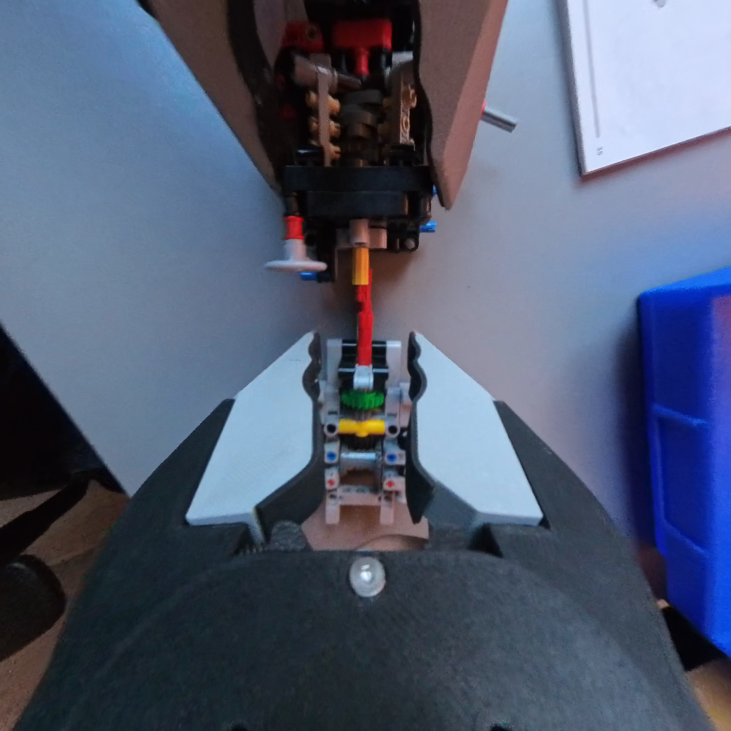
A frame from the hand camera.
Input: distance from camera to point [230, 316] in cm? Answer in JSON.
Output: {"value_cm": 16.7}
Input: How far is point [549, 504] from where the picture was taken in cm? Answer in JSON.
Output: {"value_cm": 6.5}
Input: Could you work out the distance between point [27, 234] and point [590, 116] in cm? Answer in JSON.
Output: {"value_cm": 28.2}
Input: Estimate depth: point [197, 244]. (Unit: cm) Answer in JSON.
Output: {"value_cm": 15.7}
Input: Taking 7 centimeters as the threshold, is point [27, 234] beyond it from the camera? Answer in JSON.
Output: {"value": true}
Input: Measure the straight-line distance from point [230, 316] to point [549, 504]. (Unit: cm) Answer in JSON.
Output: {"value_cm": 16.2}
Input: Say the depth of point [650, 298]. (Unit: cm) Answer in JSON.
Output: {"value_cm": 14.8}
